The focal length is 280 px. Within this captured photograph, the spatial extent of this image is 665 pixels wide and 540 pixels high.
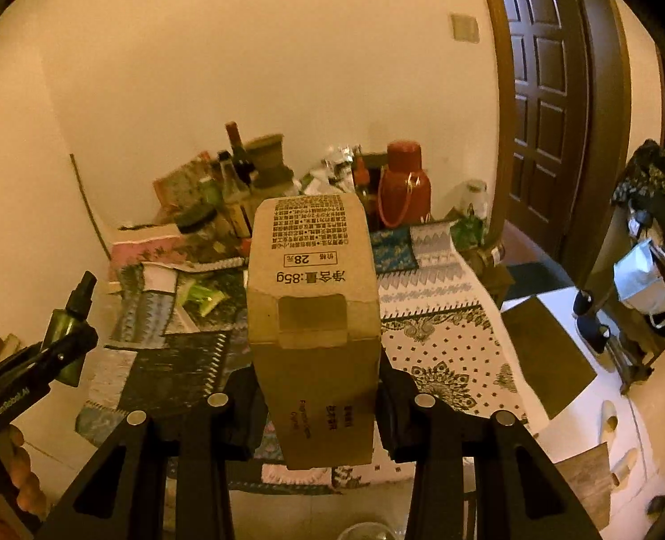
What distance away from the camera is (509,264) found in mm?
1362

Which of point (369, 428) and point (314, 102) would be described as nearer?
point (369, 428)

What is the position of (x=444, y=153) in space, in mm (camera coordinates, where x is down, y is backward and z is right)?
(-352, -725, 340)

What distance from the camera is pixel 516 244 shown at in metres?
1.472

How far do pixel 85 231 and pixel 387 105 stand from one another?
111.2 cm

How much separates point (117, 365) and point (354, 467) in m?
0.474

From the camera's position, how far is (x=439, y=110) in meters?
0.644

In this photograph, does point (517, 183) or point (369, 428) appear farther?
point (517, 183)

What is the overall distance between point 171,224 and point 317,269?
66.5cm

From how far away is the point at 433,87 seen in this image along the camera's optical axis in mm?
598

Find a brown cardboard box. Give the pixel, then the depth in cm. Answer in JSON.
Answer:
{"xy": [314, 307], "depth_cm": 7.7}

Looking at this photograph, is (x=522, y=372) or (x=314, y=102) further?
(x=314, y=102)

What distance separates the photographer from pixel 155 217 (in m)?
0.791

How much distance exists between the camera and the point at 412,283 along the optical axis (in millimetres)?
448

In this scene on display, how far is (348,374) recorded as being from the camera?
8.3cm

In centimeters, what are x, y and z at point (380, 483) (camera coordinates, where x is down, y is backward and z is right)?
(23.3, -23.0, 5.7)

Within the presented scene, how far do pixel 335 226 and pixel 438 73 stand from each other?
0.771 metres

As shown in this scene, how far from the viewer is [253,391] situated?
0.082m
